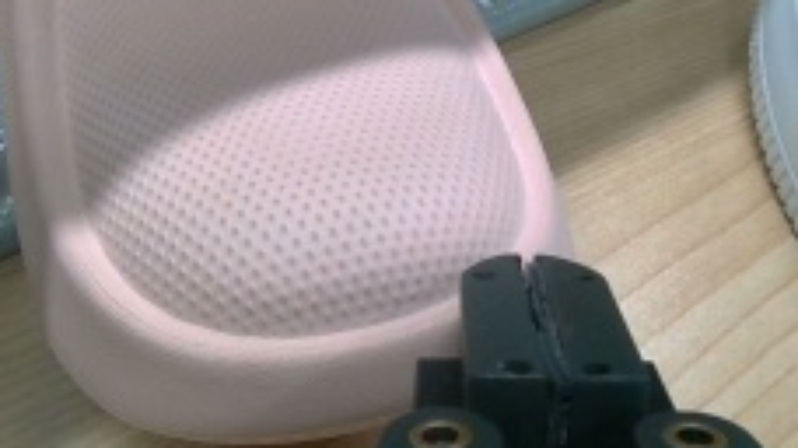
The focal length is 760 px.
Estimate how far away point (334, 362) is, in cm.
9.1
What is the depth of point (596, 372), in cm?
8.0
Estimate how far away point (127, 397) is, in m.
0.094
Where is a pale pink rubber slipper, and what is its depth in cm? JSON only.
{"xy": [278, 162], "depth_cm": 9.9}
